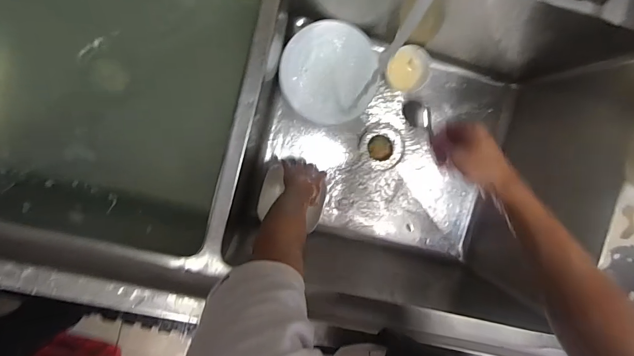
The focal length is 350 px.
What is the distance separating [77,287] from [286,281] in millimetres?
338

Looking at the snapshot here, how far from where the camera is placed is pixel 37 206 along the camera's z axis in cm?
50.6

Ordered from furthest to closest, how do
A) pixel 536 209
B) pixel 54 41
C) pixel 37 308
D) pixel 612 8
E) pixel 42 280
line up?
pixel 37 308, pixel 54 41, pixel 612 8, pixel 42 280, pixel 536 209

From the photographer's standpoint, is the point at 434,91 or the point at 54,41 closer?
the point at 54,41

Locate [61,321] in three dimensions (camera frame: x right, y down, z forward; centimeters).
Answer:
(-86.2, 48.3, 118.9)

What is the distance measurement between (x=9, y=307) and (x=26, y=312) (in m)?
0.064

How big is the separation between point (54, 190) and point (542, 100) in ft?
3.212

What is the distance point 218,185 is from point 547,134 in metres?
0.758

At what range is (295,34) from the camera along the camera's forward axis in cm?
79.1

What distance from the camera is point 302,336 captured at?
0.290 meters

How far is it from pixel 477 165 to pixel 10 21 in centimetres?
83.9

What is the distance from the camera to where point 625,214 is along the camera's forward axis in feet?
1.908

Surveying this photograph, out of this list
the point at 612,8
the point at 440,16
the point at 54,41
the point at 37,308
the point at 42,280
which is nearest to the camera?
the point at 42,280

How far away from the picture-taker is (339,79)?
833 millimetres

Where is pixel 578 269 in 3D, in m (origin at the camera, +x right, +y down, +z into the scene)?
(0.268, 0.094, 0.361)

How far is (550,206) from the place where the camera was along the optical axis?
0.837 metres

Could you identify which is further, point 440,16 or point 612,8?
point 440,16

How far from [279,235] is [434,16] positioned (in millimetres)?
662

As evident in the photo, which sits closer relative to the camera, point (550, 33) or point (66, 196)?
point (66, 196)

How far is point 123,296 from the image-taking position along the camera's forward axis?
484 millimetres

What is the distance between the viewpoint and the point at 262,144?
0.850 metres

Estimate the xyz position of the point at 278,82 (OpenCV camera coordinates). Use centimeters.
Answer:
(-9.0, -22.4, 82.6)

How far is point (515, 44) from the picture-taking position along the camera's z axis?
91.5 cm
